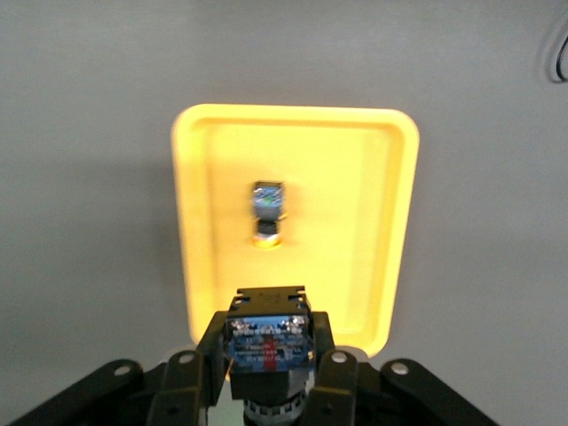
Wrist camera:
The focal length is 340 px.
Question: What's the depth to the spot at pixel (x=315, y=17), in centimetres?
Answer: About 35.4 centimetres.

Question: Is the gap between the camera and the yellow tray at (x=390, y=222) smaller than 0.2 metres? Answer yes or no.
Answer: no

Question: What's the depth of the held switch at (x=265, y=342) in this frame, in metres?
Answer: The held switch at (x=265, y=342) sits about 0.135 metres away.

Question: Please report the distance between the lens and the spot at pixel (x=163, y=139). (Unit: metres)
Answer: I'd say 0.404 metres.

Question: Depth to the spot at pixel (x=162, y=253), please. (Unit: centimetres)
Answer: 45.7 centimetres from the camera.

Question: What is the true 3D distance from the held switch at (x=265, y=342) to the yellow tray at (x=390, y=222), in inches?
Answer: Straight line: 12.1 inches.

